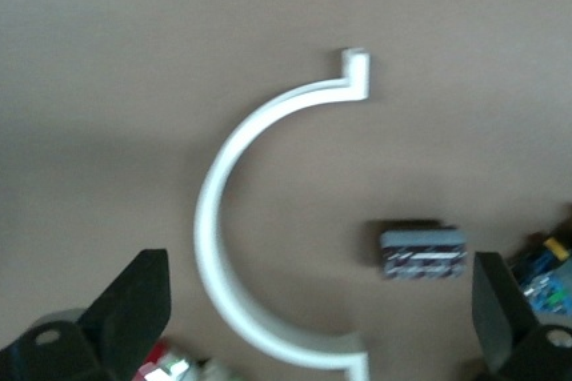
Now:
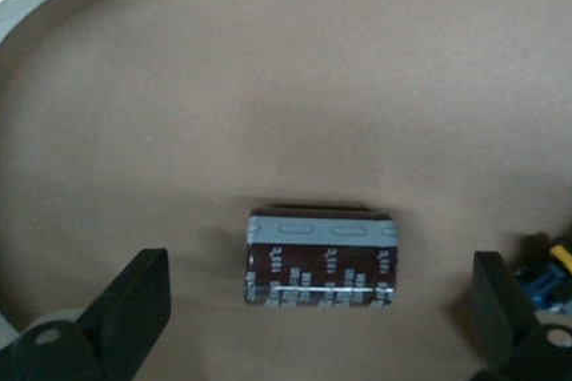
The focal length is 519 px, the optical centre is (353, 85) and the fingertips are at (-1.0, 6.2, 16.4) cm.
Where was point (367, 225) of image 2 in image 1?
[446, 233]
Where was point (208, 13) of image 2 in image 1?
[354, 120]
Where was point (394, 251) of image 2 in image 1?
[461, 246]
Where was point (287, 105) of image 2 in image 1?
[397, 167]
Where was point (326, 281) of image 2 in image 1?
[425, 265]
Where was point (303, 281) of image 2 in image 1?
[413, 266]
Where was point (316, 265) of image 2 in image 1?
[420, 257]
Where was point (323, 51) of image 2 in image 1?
[415, 135]
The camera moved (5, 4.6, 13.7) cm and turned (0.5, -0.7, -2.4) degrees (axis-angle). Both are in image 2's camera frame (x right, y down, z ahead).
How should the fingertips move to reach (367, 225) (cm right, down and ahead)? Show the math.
In image 1: (446, 233)
Lens distortion: small
With the camera's turn undone = (446, 233) rotated by (-0.5, 0.7, 2.4) degrees = (446, 242)
Parallax in x = 446 - 367 = 79 px
Pixels from centre = 446 - 353 = 93 px
Depth = (focal length * move right - pixels from centre * move ahead) / parallax = (519 * 5 - 93 * 13.7) / 79 = (2595 - 1274.1) / 79 = 1320.9 / 79 = 16.7 cm
Right of the camera = (x - centre x) * depth / focal length = (367 - 353) * 16.7 / 519 = 0.5 cm
Down from the camera = (y - centre y) * depth / focal length = (225 - 85) * 16.7 / 519 = 4.5 cm
Offset = (right, down, depth) - fingertips = (0.5, 4.5, 16.7) - (-1.0, 6.2, 16.4) = (1.5, -1.7, 0.3) cm
Between the fingers? maybe
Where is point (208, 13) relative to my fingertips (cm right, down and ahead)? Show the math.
In image 1: (354, 120)
Lens distortion: small
With the camera's turn undone = (354, 120) rotated by (-0.5, 0.7, 2.4) degrees = (359, 125)
Parallax in x = 359 - 208 = 151 px
Pixels from centre = 359 - 353 = 6 px
Depth = (focal length * move right - pixels from centre * move ahead) / parallax = (519 * 5 - 6 * 13.7) / 151 = (2595 - 82.2) / 151 = 2512.8 / 151 = 16.6 cm
Right of the camera = (x - centre x) * depth / focal length = (208 - 353) * 16.6 / 519 = -4.6 cm
Down from the camera = (y - centre y) * depth / focal length = (13 - 85) * 16.6 / 519 = -2.3 cm
Offset = (right, down, depth) - fingertips = (-4.6, -2.3, 16.6) - (-1.0, 6.2, 16.4) = (-3.6, -8.5, 0.2) cm
Between the fingers? no
